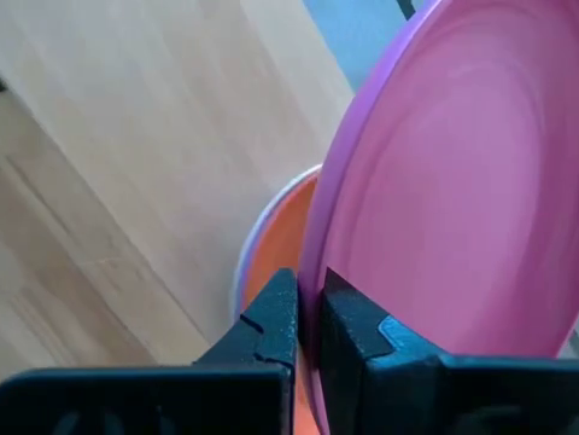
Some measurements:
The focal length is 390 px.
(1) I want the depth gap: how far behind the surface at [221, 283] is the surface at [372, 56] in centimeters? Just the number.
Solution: 135.9
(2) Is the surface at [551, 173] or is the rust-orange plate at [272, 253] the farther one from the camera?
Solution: rust-orange plate at [272, 253]
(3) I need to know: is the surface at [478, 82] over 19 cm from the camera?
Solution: No
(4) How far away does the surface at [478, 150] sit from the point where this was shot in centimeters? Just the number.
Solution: 14.8
